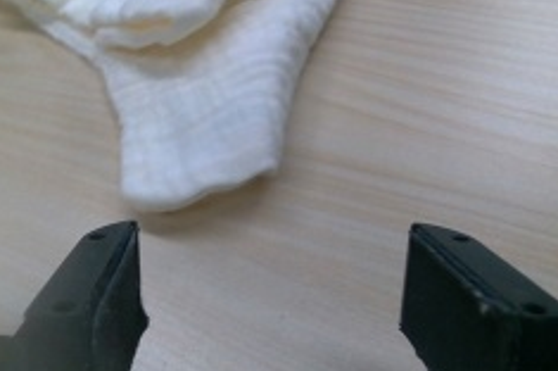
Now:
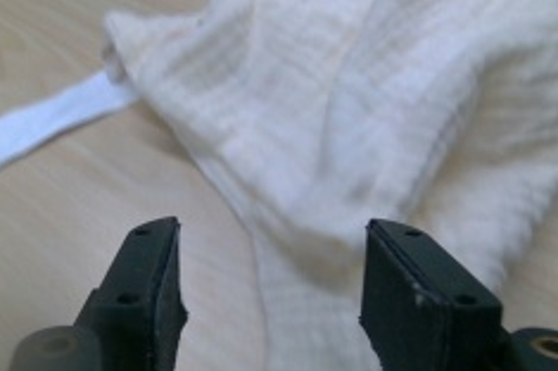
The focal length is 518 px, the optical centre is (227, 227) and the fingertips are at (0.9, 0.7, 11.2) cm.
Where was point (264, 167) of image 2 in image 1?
[100, 3]
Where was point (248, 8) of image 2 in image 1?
out of view
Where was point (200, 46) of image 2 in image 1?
out of view
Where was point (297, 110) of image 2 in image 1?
out of view
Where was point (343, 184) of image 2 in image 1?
out of view
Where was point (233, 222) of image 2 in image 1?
[81, 64]
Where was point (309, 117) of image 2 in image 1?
out of view
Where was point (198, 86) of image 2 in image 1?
out of view
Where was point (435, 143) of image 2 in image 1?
out of view
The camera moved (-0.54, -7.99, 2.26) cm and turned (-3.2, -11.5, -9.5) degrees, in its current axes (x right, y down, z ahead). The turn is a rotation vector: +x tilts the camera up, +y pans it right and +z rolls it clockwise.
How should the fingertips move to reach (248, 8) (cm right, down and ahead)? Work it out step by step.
In image 1: out of view, so can't triangulate
Depth ≈ 21.1 cm
Right of the camera = (x - centre x) · depth / focal length = (248 - 227) · 21.1 / 518 = 0.9 cm
Down from the camera = (y - centre y) · depth / focal length = (8 - 227) · 21.1 / 518 = -8.9 cm
From the fingertips = (right, down, depth) - fingertips = (0.9, -8.9, 21.1) - (0.9, 0.7, 11.2) = (0.0, -9.6, 9.9) cm
Would the fingertips close on that exact spot? no
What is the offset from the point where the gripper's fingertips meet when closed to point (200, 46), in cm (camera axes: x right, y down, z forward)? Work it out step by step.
In image 1: out of view, so can't triangulate
Depth ≈ 21.2 cm
Right of the camera = (x - centre x) · depth / focal length = (200 - 227) · 21.2 / 518 = -1.1 cm
Down from the camera = (y - centre y) · depth / focal length = (46 - 227) · 21.2 / 518 = -7.4 cm
From the fingertips = (right, down, depth) - fingertips = (-1.1, -7.4, 21.2) - (0.9, 0.7, 11.2) = (-2.0, -8.1, 10.0) cm
Would the fingertips close on that exact spot? no
